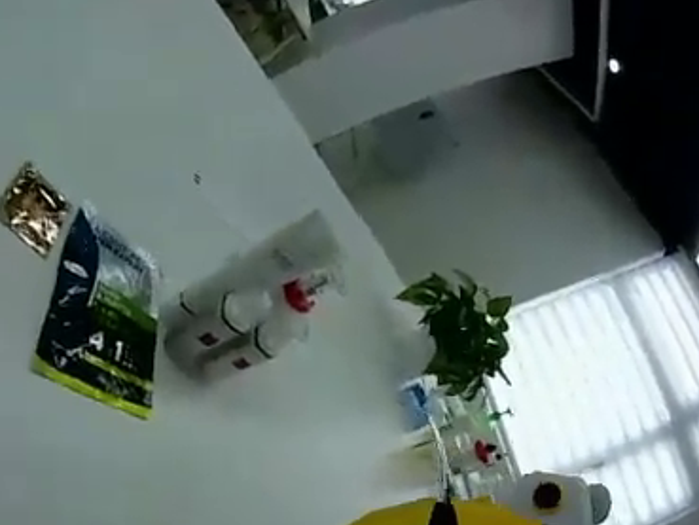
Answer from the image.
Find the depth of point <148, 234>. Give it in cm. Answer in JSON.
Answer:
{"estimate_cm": 37.9}
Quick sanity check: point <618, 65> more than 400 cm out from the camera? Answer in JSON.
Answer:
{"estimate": false}
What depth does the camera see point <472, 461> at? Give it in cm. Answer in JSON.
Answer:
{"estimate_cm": 85.8}
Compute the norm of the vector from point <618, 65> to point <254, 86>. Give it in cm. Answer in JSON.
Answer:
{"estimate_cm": 253.6}
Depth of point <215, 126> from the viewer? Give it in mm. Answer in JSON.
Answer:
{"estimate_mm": 605}
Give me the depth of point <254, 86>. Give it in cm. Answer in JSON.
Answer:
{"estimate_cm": 85.8}
